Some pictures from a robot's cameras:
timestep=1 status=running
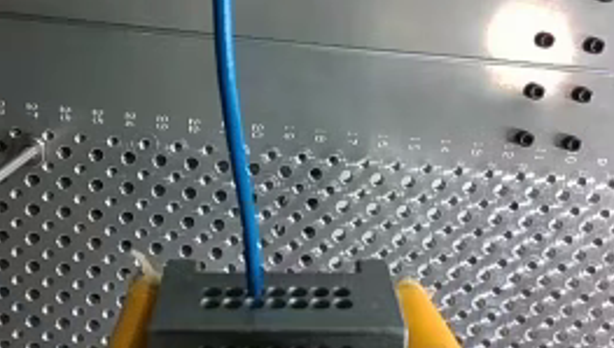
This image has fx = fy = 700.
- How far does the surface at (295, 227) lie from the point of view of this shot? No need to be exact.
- 461 mm
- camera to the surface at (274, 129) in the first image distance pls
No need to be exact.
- 443 mm
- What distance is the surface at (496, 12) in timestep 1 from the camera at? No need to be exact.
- 432 mm
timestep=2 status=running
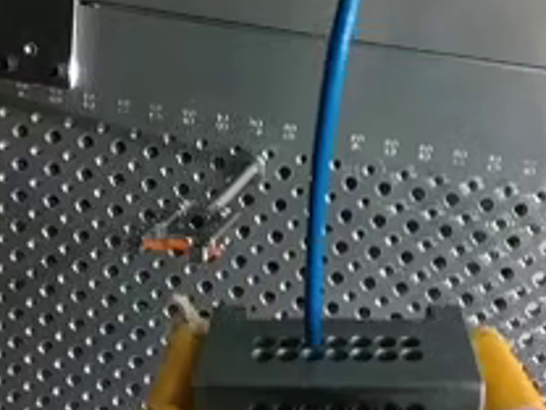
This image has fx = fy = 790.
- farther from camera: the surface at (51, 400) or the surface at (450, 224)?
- the surface at (51, 400)
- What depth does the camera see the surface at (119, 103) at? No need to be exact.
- 476 mm
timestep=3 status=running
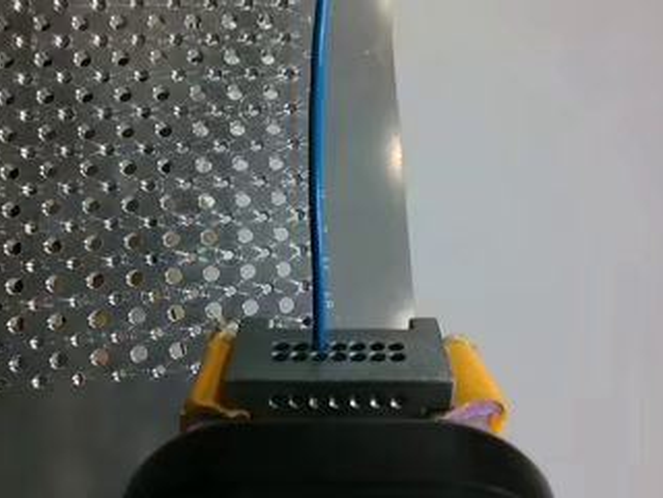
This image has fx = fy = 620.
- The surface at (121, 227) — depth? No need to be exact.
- 335 mm
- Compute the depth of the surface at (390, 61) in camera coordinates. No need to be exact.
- 365 mm
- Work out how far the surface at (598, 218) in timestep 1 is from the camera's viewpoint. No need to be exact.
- 472 mm
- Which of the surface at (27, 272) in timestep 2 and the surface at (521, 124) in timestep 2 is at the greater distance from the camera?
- the surface at (27, 272) in timestep 2
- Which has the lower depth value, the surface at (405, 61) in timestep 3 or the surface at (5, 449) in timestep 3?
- the surface at (5, 449) in timestep 3
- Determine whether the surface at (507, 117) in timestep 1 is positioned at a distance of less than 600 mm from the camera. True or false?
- true
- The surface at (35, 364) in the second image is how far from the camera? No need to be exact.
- 529 mm
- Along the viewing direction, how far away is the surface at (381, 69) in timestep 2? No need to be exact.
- 445 mm
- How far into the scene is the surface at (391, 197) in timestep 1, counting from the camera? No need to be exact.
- 462 mm
